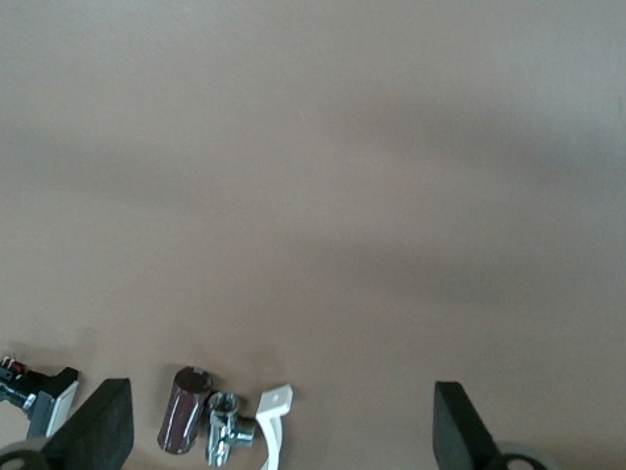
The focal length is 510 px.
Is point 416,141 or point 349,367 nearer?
point 416,141

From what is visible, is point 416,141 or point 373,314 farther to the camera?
point 373,314

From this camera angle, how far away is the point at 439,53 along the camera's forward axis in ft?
1.032

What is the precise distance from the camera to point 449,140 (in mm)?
334

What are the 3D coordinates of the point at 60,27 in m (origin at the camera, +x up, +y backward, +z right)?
(0.129, -0.312, -0.157)

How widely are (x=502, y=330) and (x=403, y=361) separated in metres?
0.077

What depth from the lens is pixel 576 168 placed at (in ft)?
1.113

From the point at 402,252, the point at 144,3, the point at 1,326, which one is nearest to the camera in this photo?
the point at 144,3

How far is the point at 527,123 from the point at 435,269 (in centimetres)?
11.7

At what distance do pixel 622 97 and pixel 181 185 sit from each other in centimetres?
29.4

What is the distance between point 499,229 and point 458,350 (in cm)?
10.0

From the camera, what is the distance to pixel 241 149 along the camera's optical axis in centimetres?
33.8

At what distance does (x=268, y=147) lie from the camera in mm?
337

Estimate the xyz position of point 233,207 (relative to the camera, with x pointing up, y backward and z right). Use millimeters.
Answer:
(19, -353, -55)

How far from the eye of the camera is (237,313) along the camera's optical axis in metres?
0.382

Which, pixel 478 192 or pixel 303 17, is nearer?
pixel 303 17

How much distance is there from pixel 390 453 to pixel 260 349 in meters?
0.143

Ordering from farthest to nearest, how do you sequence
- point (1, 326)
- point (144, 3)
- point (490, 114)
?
point (1, 326), point (490, 114), point (144, 3)

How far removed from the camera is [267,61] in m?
0.318

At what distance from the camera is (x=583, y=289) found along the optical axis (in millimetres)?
371

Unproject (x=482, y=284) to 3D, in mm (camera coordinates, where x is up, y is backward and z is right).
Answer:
(-36, -370, 123)

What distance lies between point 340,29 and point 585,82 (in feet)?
0.524

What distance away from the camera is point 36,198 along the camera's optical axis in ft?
1.155
